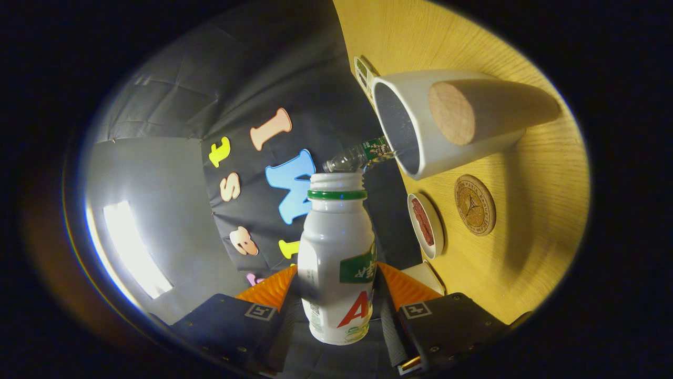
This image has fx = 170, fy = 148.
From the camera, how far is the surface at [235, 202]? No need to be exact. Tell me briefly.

It's about 93 centimeters away.

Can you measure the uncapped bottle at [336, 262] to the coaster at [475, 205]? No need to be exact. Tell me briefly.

Estimated: 18 centimeters.

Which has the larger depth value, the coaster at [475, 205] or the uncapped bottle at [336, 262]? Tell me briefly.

It would be the coaster.

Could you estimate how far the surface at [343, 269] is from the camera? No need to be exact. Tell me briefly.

It's about 9 centimeters away.

